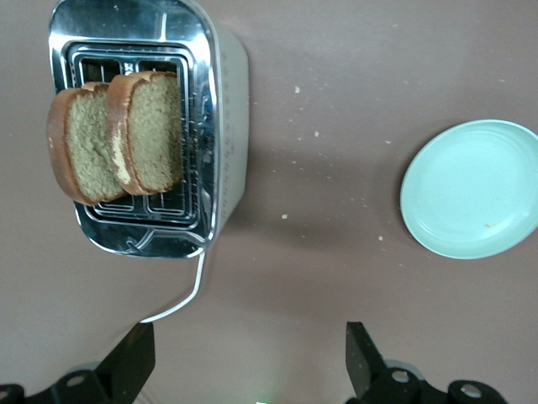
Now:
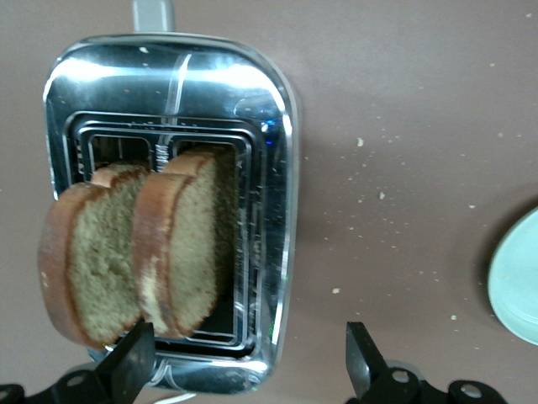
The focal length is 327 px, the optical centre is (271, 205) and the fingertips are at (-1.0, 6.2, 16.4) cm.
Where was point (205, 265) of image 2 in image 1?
[160, 151]
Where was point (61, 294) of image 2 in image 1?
[61, 152]
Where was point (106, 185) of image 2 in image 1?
[91, 89]
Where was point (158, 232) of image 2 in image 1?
[121, 106]
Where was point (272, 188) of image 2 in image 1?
[203, 93]
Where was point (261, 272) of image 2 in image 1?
[199, 155]
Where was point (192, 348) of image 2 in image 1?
[155, 222]
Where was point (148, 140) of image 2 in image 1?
[119, 61]
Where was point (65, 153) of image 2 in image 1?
[63, 71]
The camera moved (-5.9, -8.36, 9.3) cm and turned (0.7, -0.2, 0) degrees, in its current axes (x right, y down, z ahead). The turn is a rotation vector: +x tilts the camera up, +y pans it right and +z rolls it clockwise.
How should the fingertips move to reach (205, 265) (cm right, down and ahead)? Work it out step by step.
Match in image 1: (160, 151)
Lens distortion: small
With the camera's turn undone = (160, 151) rotated by (-0.7, 0.2, 0) degrees = (161, 155)
Shift in y = 155 - 265 = -110 px
Pixels from centre = 155 - 205 = -50 px
Depth = (focal length × move down - pixels from centre × move ahead) / shift = (327 × (-8.36) - (-50) × 9.3) / (-110) = (-2733.72 - (-465)) / (-110) = -2268.72 / (-110) = 20.6 cm
Right of the camera = (x - centre x) × depth / focal length = (205 - 271) × 20.6 / 327 = -4.2 cm
Down from the camera = (y - centre y) × depth / focal length = (265 - 205) × 20.6 / 327 = 3.8 cm
From the fingertips = (right, down, depth) - fingertips = (-4.2, 3.8, 20.6) - (-1.0, 6.2, 16.4) = (-3.2, -2.4, 4.2) cm
Between the fingers? no
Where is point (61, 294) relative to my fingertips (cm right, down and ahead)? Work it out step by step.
Match in image 1: (61, 152)
Lens distortion: small
With the camera's turn undone = (61, 152) rotated by (-0.7, 0.2, 0) degrees = (63, 156)
Shift in y = 156 - 294 = -138 px
Pixels from centre = 156 - 205 = -49 px
Depth = (focal length × move down - pixels from centre × move ahead) / shift = (327 × (-8.36) - (-49) × 9.3) / (-138) = (-2733.72 - (-455.7)) / (-138) = -2278.02 / (-138) = 16.5 cm
Right of the camera ≈ -10.8 cm
Down from the camera ≈ 4.5 cm
From the fingertips = (right, down, depth) - fingertips = (-10.8, 4.5, 16.5) - (-1.0, 6.2, 16.4) = (-9.8, -1.7, 0.1) cm
Between the fingers? no
